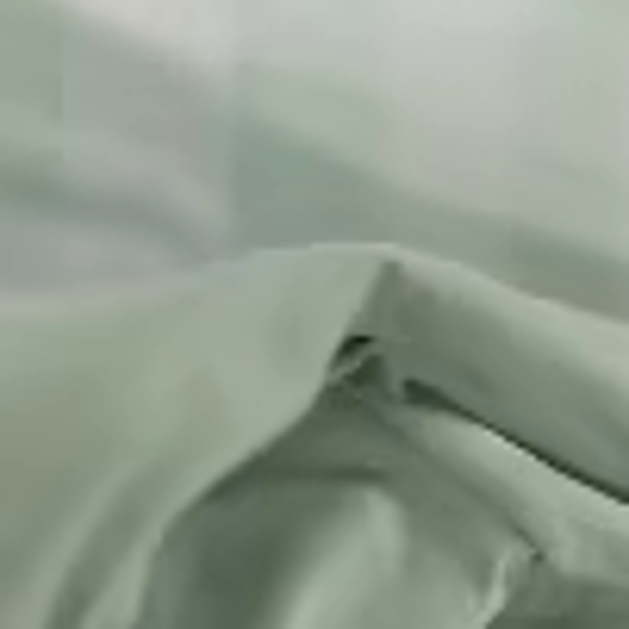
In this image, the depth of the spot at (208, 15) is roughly 30.8 centimetres.
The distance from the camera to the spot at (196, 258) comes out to 29.9 centimetres.
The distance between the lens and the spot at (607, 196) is 37.6 centimetres.
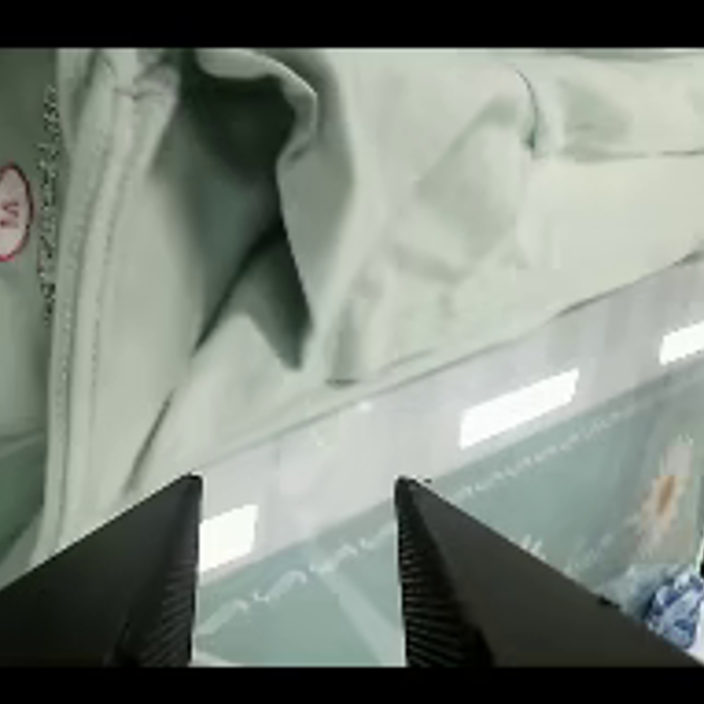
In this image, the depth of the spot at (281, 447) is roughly 34.1 centimetres.
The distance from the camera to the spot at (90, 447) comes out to 26.6 centimetres.
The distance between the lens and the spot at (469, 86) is 36.6 centimetres.
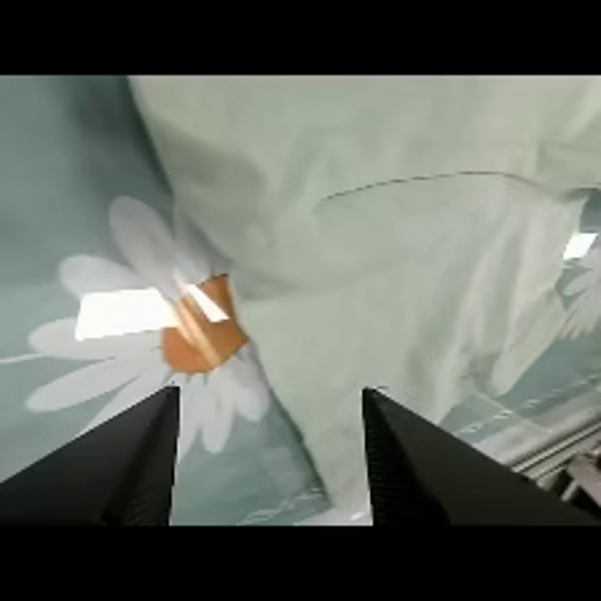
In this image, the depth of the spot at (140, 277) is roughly 19.3 centimetres.
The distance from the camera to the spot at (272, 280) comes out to 22.9 centimetres.
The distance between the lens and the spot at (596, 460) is 66.3 centimetres.
